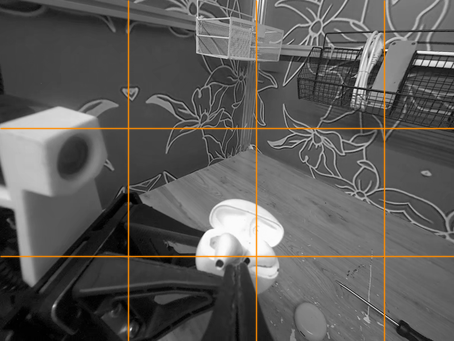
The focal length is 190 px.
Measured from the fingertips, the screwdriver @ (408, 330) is 399mm away.
